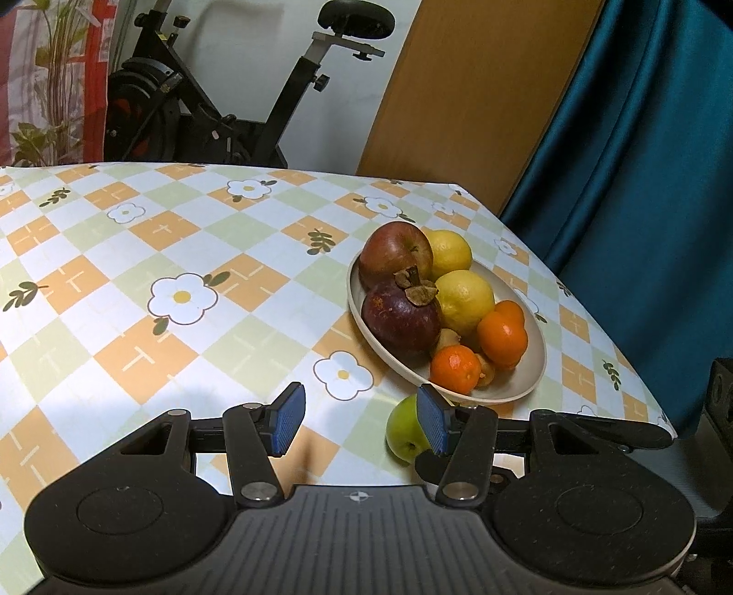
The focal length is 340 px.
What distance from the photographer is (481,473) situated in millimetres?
66

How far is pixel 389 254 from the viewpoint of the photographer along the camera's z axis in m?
0.27

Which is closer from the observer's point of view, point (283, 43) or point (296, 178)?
point (296, 178)

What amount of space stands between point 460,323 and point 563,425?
18.3 cm

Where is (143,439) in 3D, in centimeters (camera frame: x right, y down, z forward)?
(-6.0, 3.6, 7.7)

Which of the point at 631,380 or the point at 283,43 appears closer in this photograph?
the point at 631,380

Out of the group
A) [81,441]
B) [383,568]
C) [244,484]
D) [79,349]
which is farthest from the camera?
[79,349]

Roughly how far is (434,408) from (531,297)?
354 mm

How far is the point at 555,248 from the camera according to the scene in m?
0.61

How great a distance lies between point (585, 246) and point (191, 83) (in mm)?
1134

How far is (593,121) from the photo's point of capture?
489 millimetres

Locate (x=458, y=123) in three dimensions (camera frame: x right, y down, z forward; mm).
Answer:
(189, -355, 569)

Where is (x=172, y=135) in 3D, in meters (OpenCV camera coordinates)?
(-0.623, -0.574, 0.907)

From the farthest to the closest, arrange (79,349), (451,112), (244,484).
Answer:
(451,112)
(79,349)
(244,484)

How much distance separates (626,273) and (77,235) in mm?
723

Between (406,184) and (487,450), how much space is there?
561 mm

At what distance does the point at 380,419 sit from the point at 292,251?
0.602 feet

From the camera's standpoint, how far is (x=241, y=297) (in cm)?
26.3

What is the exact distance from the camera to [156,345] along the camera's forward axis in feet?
0.67

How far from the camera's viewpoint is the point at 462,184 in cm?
65.5

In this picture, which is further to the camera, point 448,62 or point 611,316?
point 448,62

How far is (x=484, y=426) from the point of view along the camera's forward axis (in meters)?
0.09

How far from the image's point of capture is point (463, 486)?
2.41 inches
